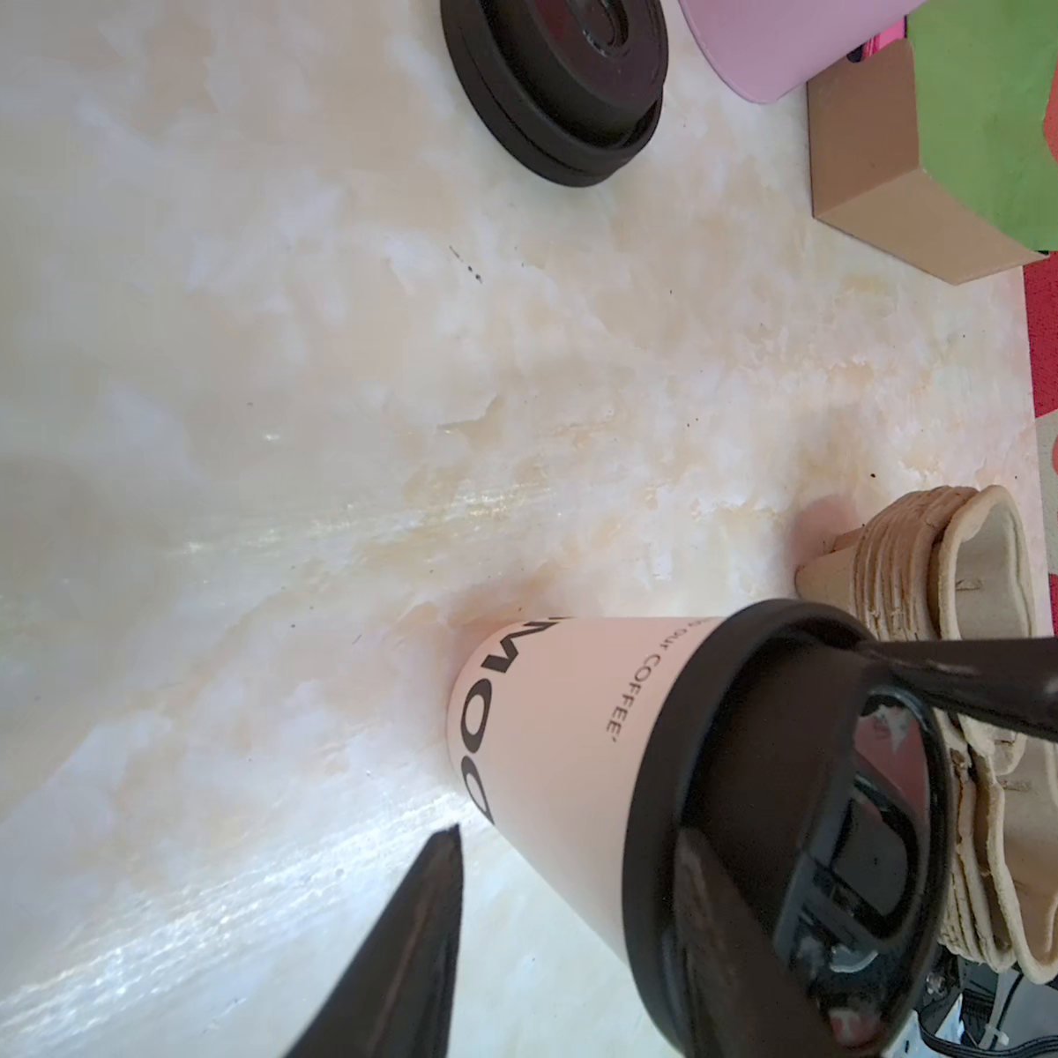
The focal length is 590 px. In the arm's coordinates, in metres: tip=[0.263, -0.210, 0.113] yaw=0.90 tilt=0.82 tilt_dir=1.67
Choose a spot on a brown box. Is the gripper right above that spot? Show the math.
Brown box: at (880, 196)
Where the gripper would land: (358, 719)
Error right in the image: about 0.261 m
Error up in the image: about 0.225 m
Image right, in the arm's axes = (cos(yaw), sin(yaw)) = (cos(0.90), sin(0.90)) = (0.622, 0.783)
Image up, in the arm's axes = (-sin(yaw), cos(yaw)) = (-0.783, 0.622)
Move = error right * image right + error up * image up = 0.261 * (0.622, 0.783) + 0.225 * (-0.783, 0.622) = (-0.014, 0.344) m
Target = tip + move = (0.263, -0.210) + (-0.014, 0.344) = (0.249, 0.134) m
Distance to move = sqrt((-0.014)^2 + 0.344^2) = 0.344 m
Lined up (within 0.02 m)? 0.344 >= 0.02, so no
